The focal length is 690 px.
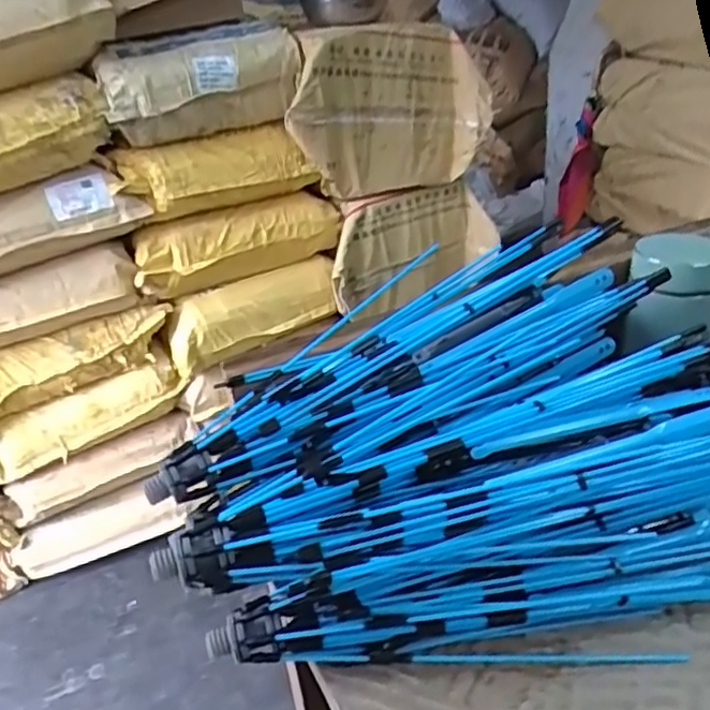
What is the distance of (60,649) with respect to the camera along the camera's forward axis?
49.70 inches

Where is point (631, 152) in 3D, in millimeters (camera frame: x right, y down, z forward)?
(819, -599, 2032)

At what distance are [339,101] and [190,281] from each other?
0.45m

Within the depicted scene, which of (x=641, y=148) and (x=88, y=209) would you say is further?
(x=641, y=148)

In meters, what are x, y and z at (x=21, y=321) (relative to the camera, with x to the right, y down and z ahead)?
(-0.603, -0.061, 1.241)

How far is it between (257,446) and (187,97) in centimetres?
103.2

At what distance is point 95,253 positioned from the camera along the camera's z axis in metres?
1.27

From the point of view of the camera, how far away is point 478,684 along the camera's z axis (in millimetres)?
333

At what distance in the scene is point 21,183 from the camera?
47.08 inches

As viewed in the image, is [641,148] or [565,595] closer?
[565,595]

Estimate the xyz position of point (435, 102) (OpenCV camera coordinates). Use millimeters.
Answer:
(164, -513, 1392)

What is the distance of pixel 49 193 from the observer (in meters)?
1.18

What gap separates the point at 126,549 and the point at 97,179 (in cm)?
74.7

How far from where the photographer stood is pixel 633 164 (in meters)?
2.04

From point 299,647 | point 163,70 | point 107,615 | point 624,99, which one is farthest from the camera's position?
point 624,99

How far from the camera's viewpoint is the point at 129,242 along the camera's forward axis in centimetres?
133.0

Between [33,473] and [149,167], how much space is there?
628mm

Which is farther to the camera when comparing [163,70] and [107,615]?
[107,615]

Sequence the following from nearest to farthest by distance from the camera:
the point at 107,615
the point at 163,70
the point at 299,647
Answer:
the point at 299,647 → the point at 163,70 → the point at 107,615

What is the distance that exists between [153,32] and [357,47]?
14.37 inches

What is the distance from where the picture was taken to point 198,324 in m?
1.38

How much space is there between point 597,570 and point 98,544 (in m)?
1.26

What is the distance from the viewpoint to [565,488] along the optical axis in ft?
1.16
